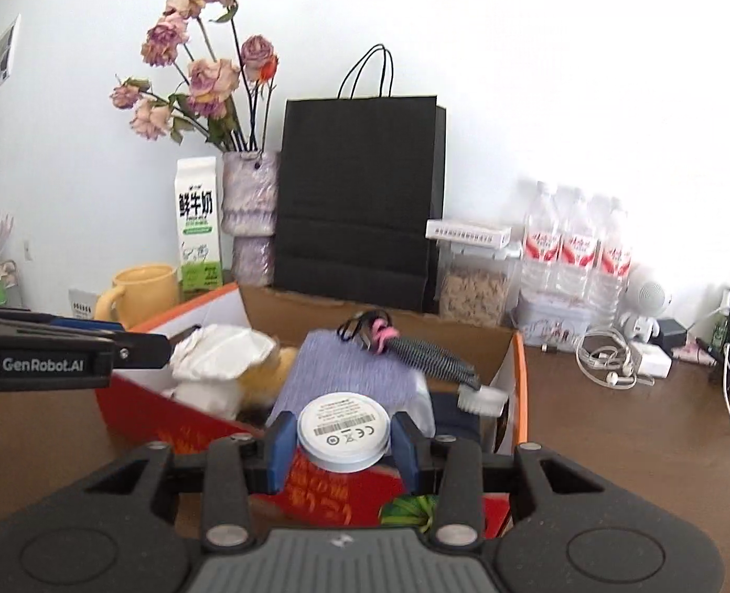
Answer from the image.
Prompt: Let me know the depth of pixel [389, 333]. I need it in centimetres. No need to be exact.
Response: approximately 29 centimetres

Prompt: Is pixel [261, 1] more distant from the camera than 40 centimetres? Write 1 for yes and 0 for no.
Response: 1

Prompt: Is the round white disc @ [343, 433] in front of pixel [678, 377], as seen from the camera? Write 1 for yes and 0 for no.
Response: 1

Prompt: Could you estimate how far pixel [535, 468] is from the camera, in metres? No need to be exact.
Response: approximately 0.08 metres

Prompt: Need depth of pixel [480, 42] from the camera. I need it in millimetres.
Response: approximately 528 millimetres

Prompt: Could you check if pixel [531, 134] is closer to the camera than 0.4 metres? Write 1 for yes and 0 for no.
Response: 0

